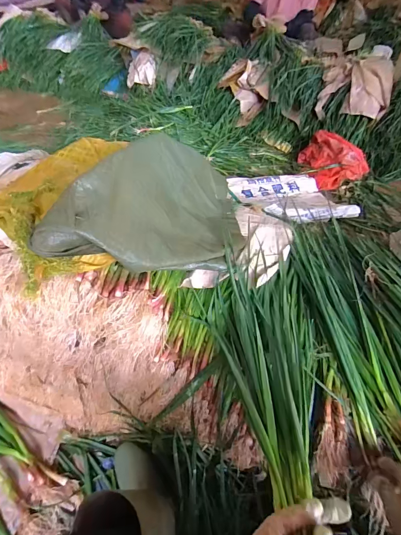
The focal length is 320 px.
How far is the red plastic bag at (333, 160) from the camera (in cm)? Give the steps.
Edge pixels: (318, 130), (358, 180)
True size ≈ 34.0 cm
Size in pixels = √((358 - 318)² + (180 - 130)²) = 64 px
Depth = focal length × true size / size in pixels = 320 × 34.0 / 64 = 170.0 cm
